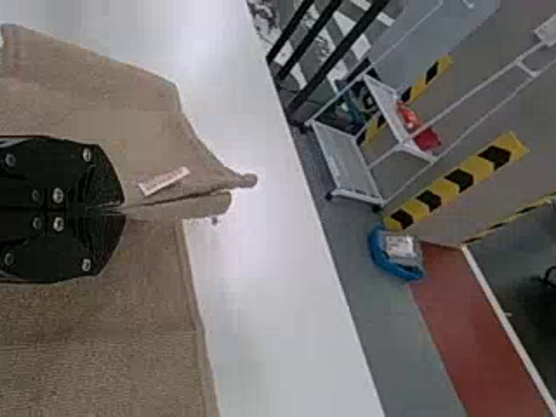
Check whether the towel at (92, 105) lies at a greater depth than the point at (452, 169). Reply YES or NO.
NO.
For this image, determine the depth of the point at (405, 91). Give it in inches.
93.5 in.
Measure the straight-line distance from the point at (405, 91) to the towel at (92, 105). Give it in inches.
91.5 in.
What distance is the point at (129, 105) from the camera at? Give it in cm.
37.9 cm.
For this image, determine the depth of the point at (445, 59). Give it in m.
2.189 m.
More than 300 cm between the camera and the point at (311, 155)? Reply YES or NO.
NO.
